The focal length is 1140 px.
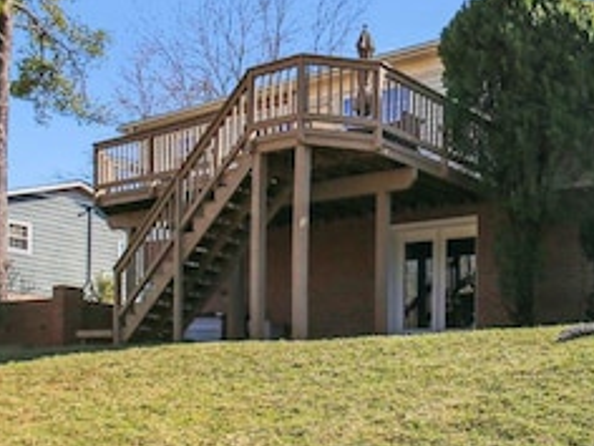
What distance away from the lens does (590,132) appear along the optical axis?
51.8 feet

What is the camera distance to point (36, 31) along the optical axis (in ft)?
79.4

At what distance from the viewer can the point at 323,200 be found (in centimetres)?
1718

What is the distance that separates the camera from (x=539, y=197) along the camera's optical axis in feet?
51.8

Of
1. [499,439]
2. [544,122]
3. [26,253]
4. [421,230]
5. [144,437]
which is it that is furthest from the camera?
[26,253]

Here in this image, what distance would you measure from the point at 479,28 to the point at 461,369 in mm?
6685

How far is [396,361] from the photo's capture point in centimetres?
1153

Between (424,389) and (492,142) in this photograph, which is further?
(492,142)

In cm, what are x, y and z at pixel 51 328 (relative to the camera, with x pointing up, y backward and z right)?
(-171, -1930, -402)

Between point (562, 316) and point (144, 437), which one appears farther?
point (562, 316)

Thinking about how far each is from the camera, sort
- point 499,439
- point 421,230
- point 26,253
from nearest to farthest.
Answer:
point 499,439
point 421,230
point 26,253

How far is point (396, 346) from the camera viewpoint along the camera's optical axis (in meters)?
12.5

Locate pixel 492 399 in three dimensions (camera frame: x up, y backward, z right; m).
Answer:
(-1.46, -9.51, 1.63)

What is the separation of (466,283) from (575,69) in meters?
4.09

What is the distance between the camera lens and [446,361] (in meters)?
11.2

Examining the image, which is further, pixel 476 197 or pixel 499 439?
pixel 476 197

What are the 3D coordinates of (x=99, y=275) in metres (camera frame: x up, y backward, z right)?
(-1.53, -34.66, -5.85)

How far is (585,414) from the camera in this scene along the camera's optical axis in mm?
8692

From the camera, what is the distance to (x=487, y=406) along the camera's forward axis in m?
9.32

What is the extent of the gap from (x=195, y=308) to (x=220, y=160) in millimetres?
2308

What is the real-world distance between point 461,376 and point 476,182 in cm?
638

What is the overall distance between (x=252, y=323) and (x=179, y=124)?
4.91 m

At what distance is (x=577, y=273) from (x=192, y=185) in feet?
19.2
